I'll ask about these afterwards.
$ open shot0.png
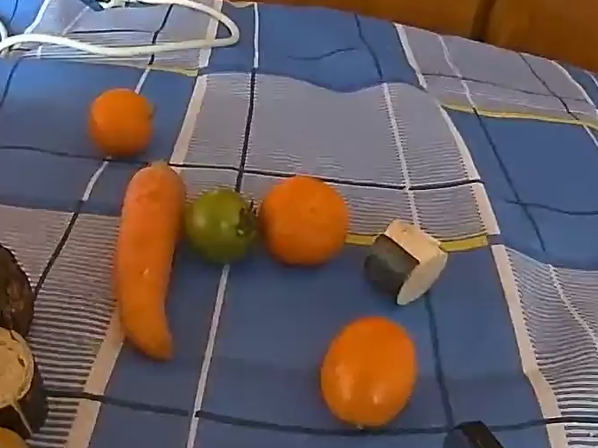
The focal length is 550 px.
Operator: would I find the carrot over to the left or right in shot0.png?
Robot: left
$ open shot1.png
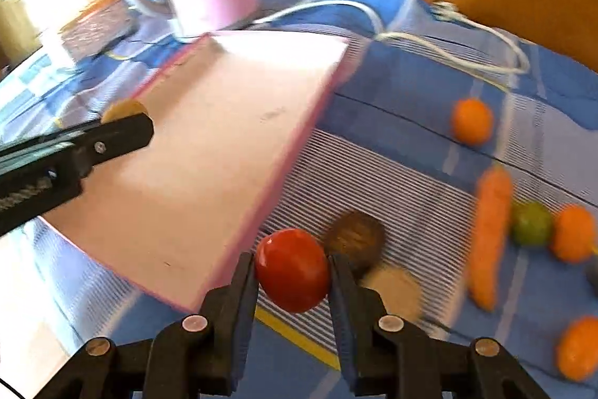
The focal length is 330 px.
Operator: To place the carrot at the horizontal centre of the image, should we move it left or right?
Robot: left
